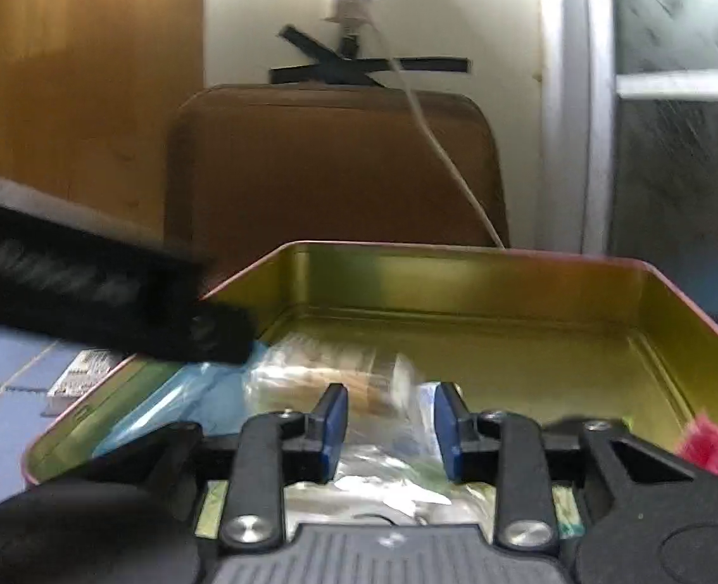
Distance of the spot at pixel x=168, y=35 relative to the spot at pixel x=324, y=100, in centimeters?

Around 20.0 cm

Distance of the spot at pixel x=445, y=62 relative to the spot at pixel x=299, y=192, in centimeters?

Around 23.1 cm

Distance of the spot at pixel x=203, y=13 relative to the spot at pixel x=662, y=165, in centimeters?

Around 51.5 cm

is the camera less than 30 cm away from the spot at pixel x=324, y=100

No

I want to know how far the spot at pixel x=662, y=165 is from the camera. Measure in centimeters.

Around 39.0 cm

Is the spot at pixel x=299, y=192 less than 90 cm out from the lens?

Yes

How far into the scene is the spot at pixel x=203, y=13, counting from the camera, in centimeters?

Around 44.0 cm

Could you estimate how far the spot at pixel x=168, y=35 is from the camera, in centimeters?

Around 44.2 cm

